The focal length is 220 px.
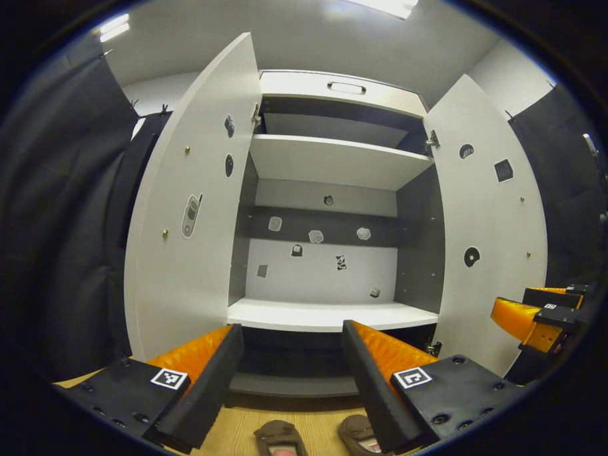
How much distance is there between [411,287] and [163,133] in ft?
2.23

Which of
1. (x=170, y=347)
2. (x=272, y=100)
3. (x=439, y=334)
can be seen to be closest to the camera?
(x=170, y=347)

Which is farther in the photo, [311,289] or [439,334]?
[311,289]

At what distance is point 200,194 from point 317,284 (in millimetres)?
508

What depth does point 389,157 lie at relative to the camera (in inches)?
19.77

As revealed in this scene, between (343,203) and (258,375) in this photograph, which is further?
(343,203)

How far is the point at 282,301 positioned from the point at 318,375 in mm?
283

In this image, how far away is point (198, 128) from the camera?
0.676 ft

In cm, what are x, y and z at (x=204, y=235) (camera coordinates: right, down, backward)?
(-13.6, 1.1, -26.8)

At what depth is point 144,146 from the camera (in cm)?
82.9

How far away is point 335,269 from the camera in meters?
0.66

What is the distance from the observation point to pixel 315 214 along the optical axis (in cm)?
66.9

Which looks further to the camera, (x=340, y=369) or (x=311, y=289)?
(x=311, y=289)

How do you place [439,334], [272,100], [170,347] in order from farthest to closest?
[272,100] → [439,334] → [170,347]

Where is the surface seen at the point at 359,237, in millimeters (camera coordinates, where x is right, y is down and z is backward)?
(179, 34, -672)

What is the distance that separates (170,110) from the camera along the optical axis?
3.135 feet

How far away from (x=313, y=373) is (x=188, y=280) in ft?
1.41

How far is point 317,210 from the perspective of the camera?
0.67 m

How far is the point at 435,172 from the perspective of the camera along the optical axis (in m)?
0.48

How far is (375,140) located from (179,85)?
1386mm

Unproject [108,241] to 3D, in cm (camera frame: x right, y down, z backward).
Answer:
(-86.6, 6.8, -64.7)

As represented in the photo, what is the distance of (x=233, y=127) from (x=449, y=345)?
0.65m

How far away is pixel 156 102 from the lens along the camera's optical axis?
0.90 meters
